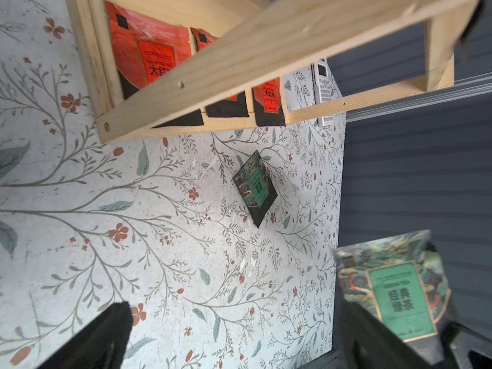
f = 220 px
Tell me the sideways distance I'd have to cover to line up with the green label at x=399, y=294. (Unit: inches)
5.0 inches right
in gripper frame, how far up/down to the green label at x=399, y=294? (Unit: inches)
2.1 inches down
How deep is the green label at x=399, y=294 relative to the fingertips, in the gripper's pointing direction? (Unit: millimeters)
Roughly 52 millimeters
